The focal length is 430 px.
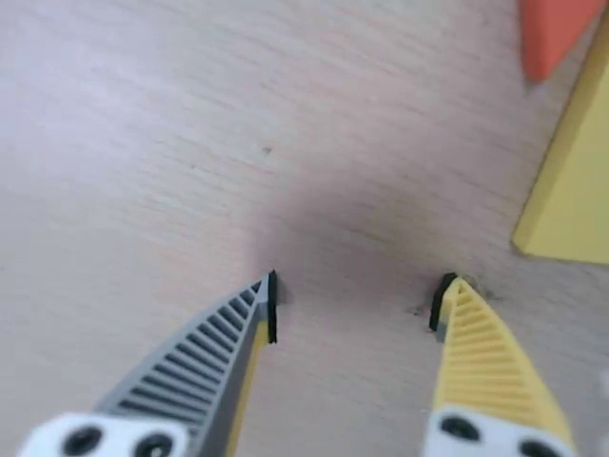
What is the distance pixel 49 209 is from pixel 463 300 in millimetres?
102

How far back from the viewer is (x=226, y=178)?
9.8cm

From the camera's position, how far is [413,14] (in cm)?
8.2

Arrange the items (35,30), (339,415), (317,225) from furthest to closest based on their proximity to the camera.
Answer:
1. (339,415)
2. (317,225)
3. (35,30)

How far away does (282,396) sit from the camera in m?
0.14

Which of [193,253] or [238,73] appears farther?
[193,253]

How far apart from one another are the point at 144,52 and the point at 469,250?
0.283 ft

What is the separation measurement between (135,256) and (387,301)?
66 millimetres

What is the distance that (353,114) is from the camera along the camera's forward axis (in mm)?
91

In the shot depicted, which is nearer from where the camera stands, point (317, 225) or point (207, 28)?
point (207, 28)

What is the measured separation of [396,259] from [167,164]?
60 mm

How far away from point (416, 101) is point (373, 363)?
7.7cm

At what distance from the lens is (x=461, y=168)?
3.82 inches

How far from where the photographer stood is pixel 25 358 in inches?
4.97

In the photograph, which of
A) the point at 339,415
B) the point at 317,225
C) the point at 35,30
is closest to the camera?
the point at 35,30

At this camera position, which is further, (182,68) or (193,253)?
(193,253)

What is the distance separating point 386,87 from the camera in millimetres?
88

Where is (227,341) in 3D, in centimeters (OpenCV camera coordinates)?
(-1.4, 2.5, 9.2)

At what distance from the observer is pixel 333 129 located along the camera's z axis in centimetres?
9.2

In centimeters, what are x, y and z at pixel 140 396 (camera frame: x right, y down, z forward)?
(-2.8, 3.1, 7.8)

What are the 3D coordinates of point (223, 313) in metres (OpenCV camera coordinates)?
(-0.016, 0.021, 0.100)

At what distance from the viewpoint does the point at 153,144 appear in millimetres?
93
